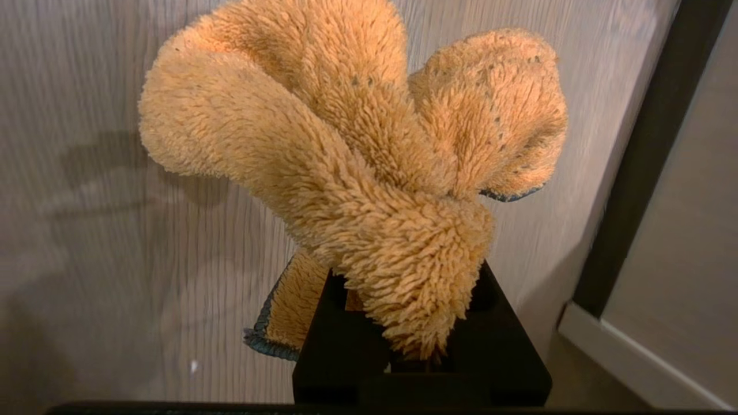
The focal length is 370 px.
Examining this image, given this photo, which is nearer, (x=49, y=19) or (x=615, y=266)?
(x=49, y=19)

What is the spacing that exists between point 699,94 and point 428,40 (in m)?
0.378

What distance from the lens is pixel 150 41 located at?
0.830ft

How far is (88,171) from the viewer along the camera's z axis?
10.69 inches

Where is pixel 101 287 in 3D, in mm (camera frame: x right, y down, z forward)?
(-226, 66, 309)

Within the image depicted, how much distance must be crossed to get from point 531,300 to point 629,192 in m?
0.213

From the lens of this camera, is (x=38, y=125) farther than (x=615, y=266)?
No

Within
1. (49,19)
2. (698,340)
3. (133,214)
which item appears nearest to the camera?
(49,19)

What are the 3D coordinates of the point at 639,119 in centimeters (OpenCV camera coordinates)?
(37.6, -12.6, 51.5)

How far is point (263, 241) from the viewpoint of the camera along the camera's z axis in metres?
0.348

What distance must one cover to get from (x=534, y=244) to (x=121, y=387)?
1.709ft

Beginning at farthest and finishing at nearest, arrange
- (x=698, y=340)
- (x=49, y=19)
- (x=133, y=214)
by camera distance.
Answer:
(x=698, y=340), (x=133, y=214), (x=49, y=19)

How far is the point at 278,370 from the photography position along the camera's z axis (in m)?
0.420

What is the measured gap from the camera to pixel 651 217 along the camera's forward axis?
51.3 centimetres

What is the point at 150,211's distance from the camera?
300mm

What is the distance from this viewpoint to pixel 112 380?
34.8 cm

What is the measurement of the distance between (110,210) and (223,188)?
8.5 cm

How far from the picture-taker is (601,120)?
486 mm

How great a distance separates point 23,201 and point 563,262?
2.117 feet

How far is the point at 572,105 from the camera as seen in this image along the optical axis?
451 millimetres

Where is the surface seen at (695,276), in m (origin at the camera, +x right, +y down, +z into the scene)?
(0.418, 0.087, 0.474)

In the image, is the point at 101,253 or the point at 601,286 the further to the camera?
the point at 601,286

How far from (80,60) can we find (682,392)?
73.8 centimetres
